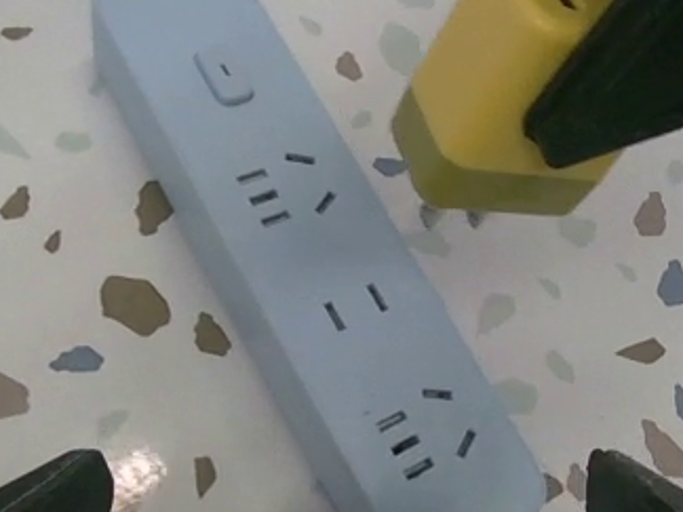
Q: From this camera angle, which side of the power strip seen at [426, 468] should you search to find the yellow charger block seen at [530, 5]: right or left?
A: right
Q: Quick one: tapping the yellow charger block seen at [530, 5] to move it nearer the power strip seen at [426, 468]. left or right side, as seen in the image?
A: right
